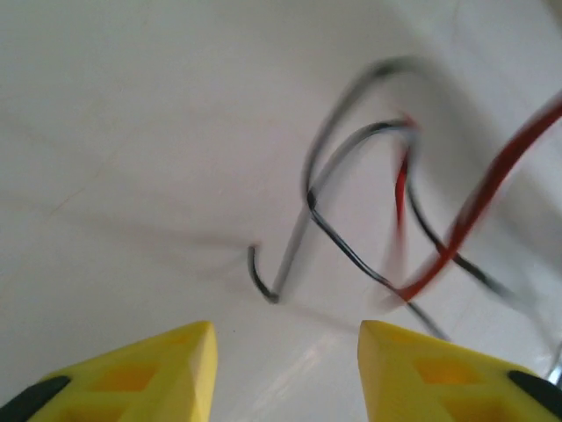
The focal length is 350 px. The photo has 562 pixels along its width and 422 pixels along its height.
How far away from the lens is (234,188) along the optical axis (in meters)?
0.171

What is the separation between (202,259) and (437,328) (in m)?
0.153

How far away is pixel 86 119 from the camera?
0.480 ft

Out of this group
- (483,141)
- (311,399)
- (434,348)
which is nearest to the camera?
(434,348)

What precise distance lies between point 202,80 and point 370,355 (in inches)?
6.03

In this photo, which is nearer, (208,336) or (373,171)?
(208,336)

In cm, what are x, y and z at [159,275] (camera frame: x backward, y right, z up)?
(-14.3, -5.1, -2.7)

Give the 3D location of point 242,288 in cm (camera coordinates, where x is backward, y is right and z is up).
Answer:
(-15.9, -1.8, -3.6)

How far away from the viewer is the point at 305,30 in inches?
8.92

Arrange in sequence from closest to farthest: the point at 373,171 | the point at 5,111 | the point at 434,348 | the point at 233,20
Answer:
1. the point at 434,348
2. the point at 5,111
3. the point at 233,20
4. the point at 373,171

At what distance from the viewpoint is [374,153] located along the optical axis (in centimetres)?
22.7

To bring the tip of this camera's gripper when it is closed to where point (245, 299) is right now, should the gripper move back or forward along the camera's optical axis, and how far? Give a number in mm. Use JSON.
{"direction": "forward", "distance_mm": 65}

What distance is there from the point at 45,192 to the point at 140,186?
0.035m

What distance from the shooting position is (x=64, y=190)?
13.5 centimetres

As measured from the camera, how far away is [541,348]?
25.8 centimetres

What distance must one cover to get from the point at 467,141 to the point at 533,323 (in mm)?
151

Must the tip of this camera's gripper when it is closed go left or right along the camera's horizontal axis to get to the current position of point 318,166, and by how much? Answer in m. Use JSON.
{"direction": "right", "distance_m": 0.020}

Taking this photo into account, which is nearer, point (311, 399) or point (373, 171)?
point (311, 399)

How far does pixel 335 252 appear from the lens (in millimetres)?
190

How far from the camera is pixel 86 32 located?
156 mm

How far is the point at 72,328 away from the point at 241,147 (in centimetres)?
10.8

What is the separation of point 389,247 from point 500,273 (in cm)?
11.3

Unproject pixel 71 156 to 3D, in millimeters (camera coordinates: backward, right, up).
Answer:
(-140, -86, 22)

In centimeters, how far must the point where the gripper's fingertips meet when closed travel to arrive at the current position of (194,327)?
2.5

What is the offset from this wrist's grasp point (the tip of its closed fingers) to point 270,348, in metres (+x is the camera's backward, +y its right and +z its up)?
(-0.064, -0.007, -0.028)

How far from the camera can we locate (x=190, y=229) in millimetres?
155

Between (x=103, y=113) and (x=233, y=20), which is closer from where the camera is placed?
(x=103, y=113)
